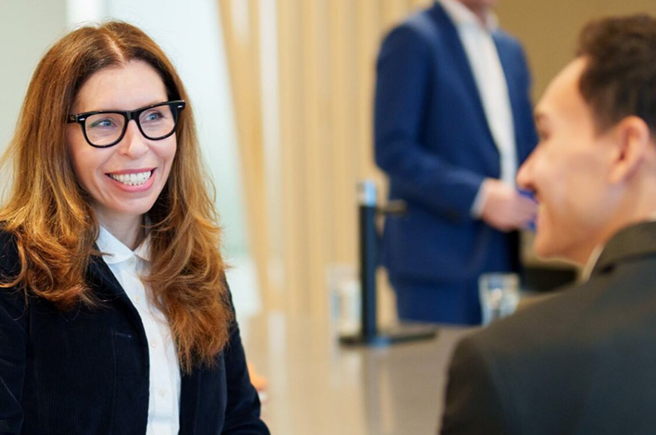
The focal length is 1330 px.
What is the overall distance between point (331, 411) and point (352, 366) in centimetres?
50

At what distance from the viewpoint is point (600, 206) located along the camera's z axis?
1454 millimetres

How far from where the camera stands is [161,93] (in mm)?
2111

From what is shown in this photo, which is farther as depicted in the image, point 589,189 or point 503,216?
point 503,216

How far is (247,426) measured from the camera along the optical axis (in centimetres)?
217

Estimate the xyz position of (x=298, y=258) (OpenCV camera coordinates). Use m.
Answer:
(-0.13, 0.19, 6.04)

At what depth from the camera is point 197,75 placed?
6.41 meters

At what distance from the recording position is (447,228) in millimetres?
4238

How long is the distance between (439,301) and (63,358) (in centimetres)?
250

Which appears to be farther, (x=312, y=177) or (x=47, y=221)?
(x=312, y=177)

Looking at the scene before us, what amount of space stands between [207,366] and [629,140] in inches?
35.2

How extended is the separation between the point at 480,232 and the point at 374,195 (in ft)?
3.04

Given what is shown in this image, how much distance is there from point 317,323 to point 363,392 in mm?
986

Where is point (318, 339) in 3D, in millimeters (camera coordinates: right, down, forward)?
(-27, 329, 3585)

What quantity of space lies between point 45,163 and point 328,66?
4.11 metres

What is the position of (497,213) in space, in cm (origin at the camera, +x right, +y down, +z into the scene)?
(49, -1, 393)

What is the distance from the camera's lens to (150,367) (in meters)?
2.01

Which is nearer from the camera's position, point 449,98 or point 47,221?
point 47,221

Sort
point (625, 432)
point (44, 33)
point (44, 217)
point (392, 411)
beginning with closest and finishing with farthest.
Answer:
point (625, 432), point (44, 217), point (392, 411), point (44, 33)

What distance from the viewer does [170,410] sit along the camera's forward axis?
2.03 m

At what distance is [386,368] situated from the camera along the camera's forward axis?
124 inches

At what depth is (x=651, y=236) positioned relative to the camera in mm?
1390

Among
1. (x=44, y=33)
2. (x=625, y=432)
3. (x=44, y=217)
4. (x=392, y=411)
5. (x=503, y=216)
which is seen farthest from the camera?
(x=44, y=33)
